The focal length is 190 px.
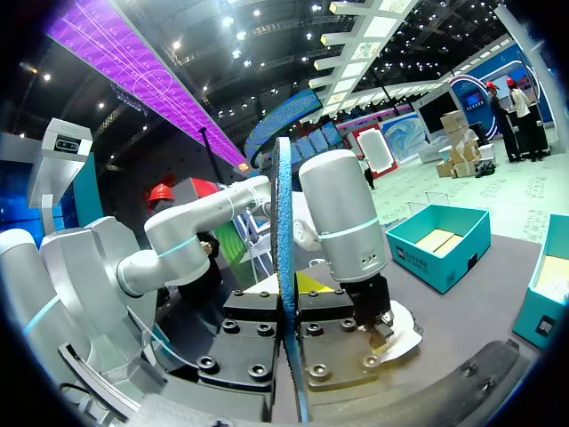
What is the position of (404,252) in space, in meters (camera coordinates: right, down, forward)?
(0.433, 0.179, 0.597)

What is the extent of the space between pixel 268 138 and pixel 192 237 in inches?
319.74

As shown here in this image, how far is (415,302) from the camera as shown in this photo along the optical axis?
0.426 meters

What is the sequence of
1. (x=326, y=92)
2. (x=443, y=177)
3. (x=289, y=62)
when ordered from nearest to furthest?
1. (x=443, y=177)
2. (x=289, y=62)
3. (x=326, y=92)

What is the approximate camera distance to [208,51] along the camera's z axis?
4.017 m

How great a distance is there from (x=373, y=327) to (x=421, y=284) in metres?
0.416

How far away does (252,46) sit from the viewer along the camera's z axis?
4477 millimetres

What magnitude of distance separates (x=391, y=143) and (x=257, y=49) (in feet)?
22.433

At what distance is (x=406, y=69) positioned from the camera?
6206 millimetres

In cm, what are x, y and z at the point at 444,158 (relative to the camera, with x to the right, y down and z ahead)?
(375.6, -110.7, 330.7)

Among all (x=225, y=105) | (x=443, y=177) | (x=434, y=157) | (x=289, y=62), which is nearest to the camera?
(x=443, y=177)

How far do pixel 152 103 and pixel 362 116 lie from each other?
29.272ft

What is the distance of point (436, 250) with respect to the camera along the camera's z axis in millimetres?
578

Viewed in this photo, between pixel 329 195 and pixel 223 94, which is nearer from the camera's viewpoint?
pixel 329 195

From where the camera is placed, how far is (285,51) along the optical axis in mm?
5036

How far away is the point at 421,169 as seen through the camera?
5300 millimetres

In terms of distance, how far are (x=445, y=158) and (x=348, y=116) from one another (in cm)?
598.2

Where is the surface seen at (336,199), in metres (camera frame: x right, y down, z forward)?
(0.062, -0.006, 0.238)

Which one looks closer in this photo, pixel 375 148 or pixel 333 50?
pixel 333 50

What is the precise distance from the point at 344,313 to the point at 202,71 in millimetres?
7062

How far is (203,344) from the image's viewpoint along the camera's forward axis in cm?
177.9

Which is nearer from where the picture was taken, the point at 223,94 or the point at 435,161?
the point at 435,161

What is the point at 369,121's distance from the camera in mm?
7868
